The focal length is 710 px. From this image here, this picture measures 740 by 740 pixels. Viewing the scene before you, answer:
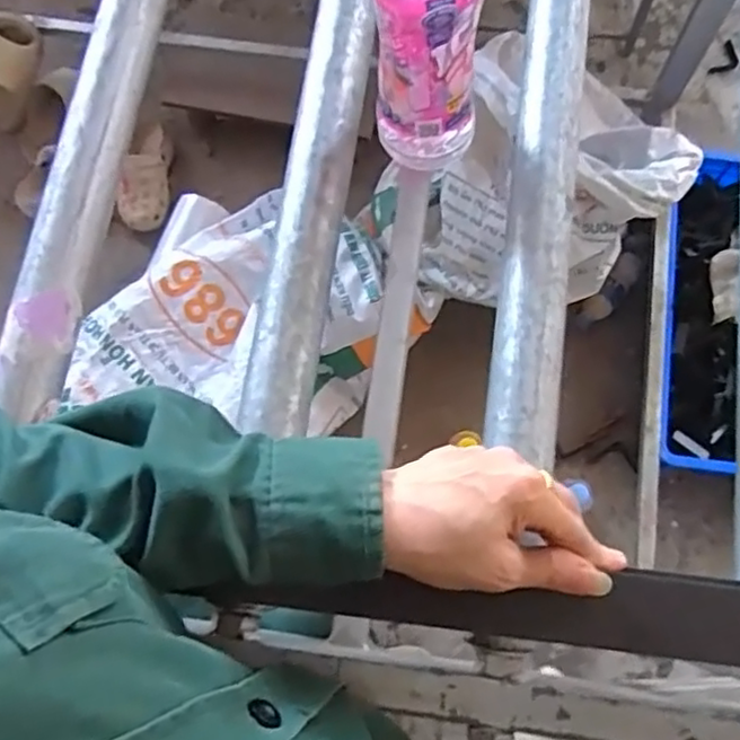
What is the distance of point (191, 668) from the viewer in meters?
0.266

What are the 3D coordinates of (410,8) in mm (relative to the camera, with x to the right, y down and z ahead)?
(20, -170, 329)

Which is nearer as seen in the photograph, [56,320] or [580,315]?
[56,320]

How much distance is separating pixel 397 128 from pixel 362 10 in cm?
10.0

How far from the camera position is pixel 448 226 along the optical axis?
1156 mm

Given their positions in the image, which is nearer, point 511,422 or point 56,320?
point 511,422

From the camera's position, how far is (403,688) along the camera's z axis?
1.251 ft

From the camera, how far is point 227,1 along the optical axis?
1650 millimetres

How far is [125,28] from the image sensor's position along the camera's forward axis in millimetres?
495

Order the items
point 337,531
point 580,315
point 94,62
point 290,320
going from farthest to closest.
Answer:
point 580,315
point 94,62
point 290,320
point 337,531

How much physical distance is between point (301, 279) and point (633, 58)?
4.813 feet

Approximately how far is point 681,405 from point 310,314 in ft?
3.345

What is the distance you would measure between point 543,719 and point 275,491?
7.56 inches

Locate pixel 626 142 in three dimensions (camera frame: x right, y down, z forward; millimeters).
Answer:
(423, -373, 1132)

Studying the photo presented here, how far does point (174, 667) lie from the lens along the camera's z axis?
255 millimetres

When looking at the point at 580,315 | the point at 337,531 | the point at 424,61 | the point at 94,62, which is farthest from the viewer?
the point at 580,315

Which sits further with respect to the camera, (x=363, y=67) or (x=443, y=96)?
(x=363, y=67)

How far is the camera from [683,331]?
127.6 centimetres

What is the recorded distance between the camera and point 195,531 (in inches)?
11.96

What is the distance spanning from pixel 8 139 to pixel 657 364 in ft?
4.871

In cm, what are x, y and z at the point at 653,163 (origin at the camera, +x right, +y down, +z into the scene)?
(45.2, -32.9, 109.4)

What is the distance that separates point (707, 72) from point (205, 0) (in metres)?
1.167

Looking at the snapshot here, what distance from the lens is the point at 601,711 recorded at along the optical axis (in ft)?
1.210
